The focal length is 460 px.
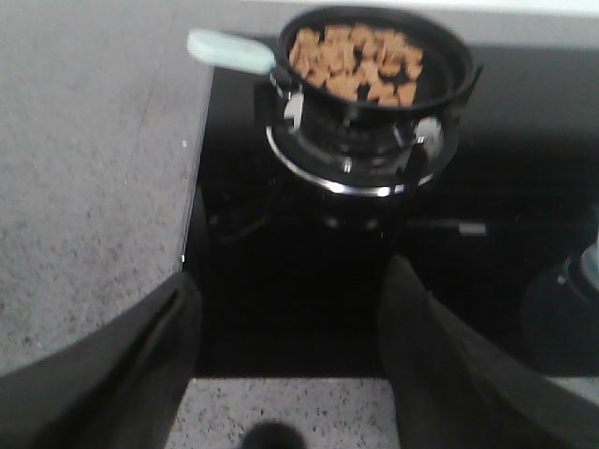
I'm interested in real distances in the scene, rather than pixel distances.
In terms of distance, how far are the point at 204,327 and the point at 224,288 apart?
0.032 m

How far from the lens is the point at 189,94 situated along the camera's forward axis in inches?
18.46

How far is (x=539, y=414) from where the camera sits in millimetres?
65

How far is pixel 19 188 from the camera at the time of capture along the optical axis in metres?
0.378

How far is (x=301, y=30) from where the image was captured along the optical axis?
411 mm

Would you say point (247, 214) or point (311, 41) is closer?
point (247, 214)

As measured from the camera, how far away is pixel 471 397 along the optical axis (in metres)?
0.078

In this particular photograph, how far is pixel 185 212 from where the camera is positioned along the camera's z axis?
372mm

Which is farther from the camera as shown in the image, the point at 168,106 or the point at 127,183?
the point at 168,106

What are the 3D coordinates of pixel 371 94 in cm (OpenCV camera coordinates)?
(5.8, -9.0, 37.5)

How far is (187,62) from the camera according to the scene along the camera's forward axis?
50.5cm

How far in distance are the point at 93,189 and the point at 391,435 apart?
29.1 centimetres

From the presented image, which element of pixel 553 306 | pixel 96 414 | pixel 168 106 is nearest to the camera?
pixel 96 414

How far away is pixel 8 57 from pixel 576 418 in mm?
579

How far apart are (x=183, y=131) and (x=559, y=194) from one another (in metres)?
0.345

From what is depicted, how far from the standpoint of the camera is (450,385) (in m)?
0.085

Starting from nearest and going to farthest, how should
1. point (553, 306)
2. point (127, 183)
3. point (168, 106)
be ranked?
point (553, 306) < point (127, 183) < point (168, 106)

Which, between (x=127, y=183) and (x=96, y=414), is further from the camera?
(x=127, y=183)

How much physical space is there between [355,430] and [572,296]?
0.636 feet

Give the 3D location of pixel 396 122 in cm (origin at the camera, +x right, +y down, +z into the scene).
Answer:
(7.2, -6.1, 34.4)

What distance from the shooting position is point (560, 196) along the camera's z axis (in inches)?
16.02

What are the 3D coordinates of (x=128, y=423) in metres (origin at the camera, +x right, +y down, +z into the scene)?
(-0.030, 0.038, 0.081)

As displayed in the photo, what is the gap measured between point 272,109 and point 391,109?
0.384 feet
